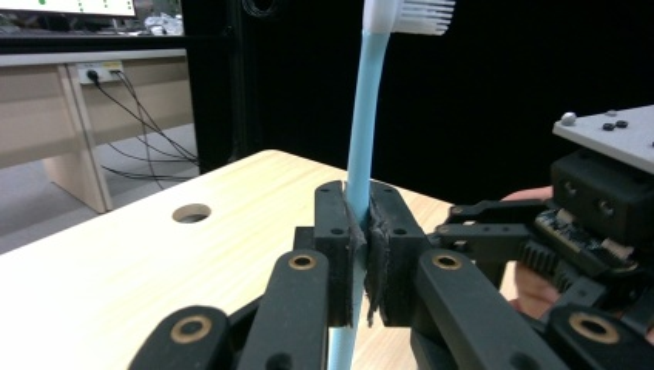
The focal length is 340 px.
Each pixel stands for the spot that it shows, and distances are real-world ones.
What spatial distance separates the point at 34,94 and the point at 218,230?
4.380 ft

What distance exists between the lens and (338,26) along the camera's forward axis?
1093mm

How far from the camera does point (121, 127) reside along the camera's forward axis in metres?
1.534

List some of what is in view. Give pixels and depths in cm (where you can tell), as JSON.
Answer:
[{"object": "white bristles", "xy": [420, 16]}, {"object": "handle", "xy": [360, 154], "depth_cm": 9.1}]

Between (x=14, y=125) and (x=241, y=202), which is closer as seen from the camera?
(x=241, y=202)

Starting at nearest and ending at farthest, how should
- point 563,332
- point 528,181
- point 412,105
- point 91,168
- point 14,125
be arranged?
point 563,332 < point 528,181 < point 412,105 < point 14,125 < point 91,168

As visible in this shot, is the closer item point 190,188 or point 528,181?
point 190,188

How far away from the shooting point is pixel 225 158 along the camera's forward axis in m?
1.575

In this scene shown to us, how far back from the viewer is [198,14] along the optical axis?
1226mm

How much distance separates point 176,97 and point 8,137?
27.14 inches

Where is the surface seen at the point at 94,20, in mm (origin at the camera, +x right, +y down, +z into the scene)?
(-1137, -807, 1625)

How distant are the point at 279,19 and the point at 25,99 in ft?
3.246

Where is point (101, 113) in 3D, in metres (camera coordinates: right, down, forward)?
(-0.980, -0.313, 1.441)

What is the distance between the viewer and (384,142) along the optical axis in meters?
1.122

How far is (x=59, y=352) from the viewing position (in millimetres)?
257

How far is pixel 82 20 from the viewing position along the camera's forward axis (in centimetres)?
160.0

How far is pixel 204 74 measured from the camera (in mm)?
1356

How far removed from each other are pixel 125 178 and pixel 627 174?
7.097 feet
